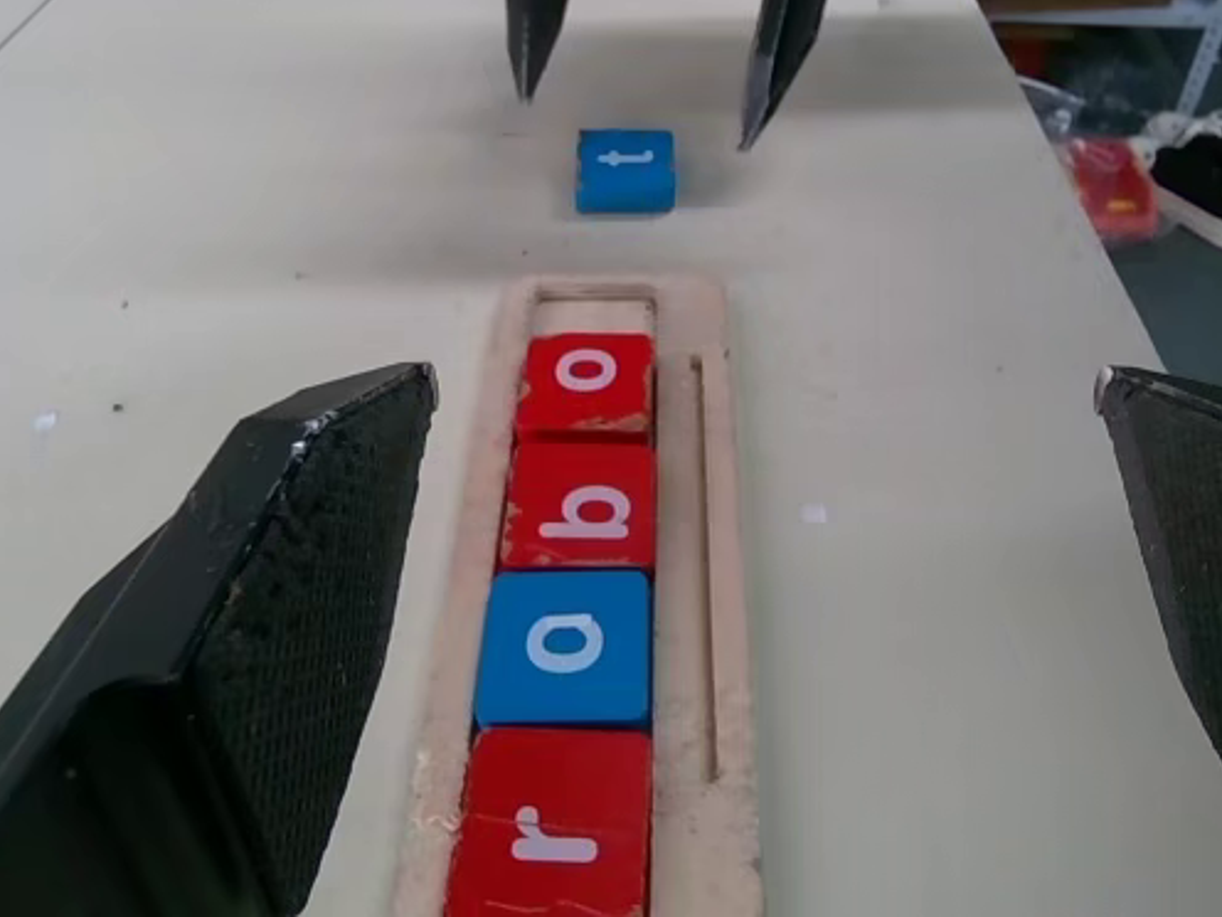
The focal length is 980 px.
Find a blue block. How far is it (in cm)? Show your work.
Position in the image: (567, 634)
Edges: (484, 649), (649, 649)
Size in the image = 649 − 484 = 165 px
Physical size ≈ 3.0 cm
Distance from the camera = focal length × physical size / size in the image = 980 × 3.0 / 165 = 17.8 cm
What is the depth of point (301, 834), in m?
0.070
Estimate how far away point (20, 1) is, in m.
0.380
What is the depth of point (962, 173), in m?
0.309
